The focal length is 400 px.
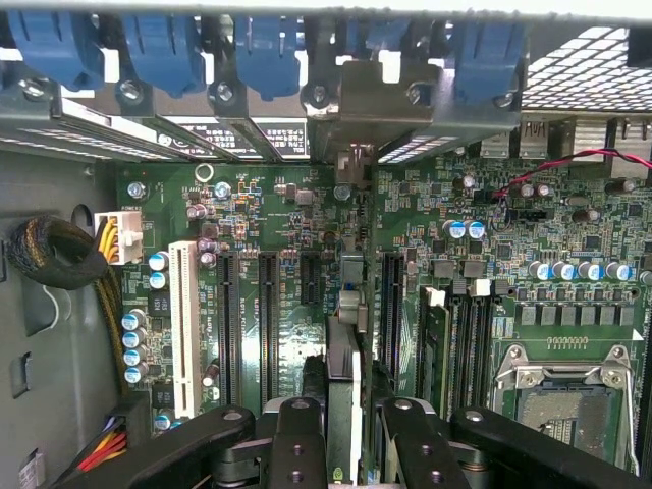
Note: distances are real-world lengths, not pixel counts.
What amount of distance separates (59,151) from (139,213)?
0.163ft

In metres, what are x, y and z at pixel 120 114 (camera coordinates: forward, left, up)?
(0.088, 0.045, 0.030)

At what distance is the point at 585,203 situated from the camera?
20.1 centimetres

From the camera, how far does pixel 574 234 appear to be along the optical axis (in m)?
0.203

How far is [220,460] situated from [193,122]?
0.080 meters

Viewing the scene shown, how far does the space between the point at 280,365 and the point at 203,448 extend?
0.403ft

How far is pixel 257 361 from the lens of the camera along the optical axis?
206mm

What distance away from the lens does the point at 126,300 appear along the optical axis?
7.89 inches

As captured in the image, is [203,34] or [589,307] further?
[589,307]

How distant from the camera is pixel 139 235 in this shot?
188 mm

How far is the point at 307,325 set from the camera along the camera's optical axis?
0.205 metres

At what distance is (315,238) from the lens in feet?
0.657

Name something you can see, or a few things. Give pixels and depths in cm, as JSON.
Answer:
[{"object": "gpu", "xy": [344, 357], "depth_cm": 13.6}, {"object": "blue retention clips", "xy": [267, 51], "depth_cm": 7.3}, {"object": "motherboard", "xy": [571, 255], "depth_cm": 20.4}]

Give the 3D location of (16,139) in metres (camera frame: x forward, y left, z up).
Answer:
(0.113, 0.088, 0.031)

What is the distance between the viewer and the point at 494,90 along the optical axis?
79 millimetres

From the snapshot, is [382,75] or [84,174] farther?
[84,174]

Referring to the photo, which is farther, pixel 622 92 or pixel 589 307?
pixel 589 307

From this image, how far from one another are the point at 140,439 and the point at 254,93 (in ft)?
0.597
